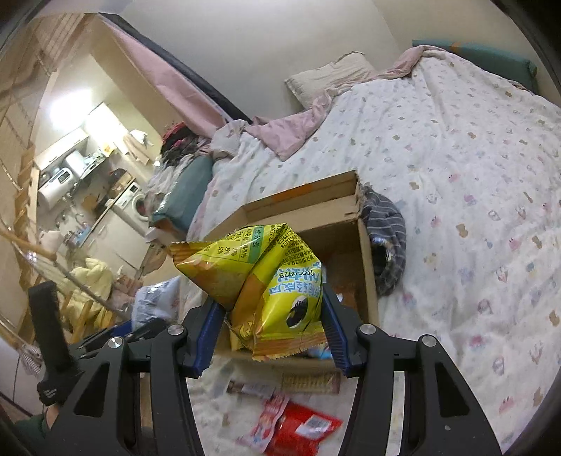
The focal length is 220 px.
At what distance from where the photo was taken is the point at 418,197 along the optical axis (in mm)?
353

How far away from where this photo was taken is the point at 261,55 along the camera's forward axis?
116.7 centimetres

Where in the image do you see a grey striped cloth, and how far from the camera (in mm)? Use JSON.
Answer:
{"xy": [386, 242], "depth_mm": 299}

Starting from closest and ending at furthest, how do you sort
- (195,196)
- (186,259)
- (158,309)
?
(186,259), (158,309), (195,196)

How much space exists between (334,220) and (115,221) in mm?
2820

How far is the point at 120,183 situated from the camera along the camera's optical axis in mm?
2392

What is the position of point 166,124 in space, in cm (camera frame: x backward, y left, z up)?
(-136.4, 81.2, 83.9)

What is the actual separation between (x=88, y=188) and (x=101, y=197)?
28.8cm

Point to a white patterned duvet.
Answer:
(456,158)

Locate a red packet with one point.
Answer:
(305,431)

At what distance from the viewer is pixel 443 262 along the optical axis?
0.841ft

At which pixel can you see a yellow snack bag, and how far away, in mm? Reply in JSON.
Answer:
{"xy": [267, 277], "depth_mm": 94}

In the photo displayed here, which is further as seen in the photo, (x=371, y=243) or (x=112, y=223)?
(x=112, y=223)

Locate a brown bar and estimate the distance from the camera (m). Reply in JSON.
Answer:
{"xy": [251, 388], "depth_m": 0.293}

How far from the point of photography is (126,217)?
2328 millimetres

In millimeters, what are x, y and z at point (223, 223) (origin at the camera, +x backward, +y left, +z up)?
(-465, 106, 22)

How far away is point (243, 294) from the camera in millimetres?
92

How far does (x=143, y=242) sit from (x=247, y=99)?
2.21 m

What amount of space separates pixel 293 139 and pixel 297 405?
85.0cm

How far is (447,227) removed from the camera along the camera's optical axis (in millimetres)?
277

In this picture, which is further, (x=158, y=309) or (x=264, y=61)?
(x=264, y=61)

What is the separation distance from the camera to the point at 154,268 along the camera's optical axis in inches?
84.49
